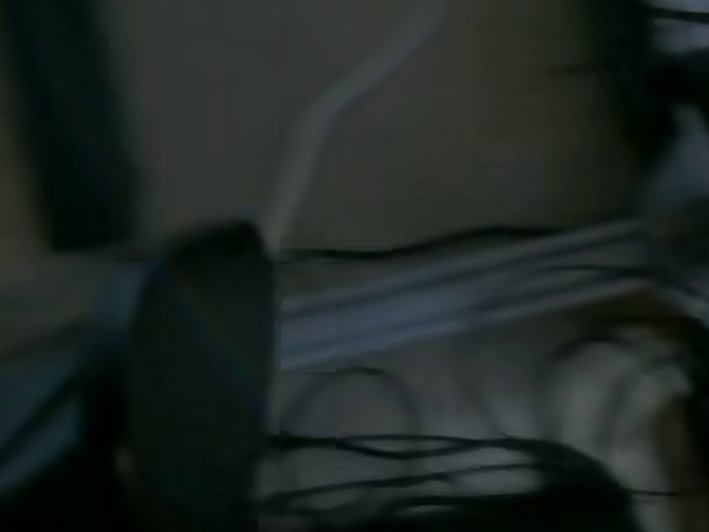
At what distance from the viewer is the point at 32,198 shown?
98.2 cm

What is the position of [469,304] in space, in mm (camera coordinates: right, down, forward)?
(105, 35, 858)

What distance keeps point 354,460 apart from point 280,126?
12.60 inches

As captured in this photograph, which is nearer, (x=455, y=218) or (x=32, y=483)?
(x=32, y=483)

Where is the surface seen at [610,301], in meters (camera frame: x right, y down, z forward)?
(0.238, 0.032, 0.864)

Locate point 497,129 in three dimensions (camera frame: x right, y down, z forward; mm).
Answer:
(135, -125, 891)

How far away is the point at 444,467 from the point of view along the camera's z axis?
2.930 feet

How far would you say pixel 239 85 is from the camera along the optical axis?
3.100ft

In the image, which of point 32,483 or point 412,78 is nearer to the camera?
point 32,483

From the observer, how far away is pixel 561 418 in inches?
34.29

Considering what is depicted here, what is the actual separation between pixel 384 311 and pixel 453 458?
0.503ft

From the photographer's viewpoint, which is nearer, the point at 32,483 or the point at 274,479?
the point at 32,483

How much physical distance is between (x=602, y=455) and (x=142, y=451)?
82.7 centimetres

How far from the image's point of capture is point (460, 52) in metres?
0.902

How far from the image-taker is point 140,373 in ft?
0.296

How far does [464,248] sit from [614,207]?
0.143m

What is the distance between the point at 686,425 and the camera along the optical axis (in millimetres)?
846

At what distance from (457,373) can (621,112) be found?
0.285m

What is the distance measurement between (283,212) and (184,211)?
3.70 inches

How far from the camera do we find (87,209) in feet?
3.184

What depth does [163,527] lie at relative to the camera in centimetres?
9.2
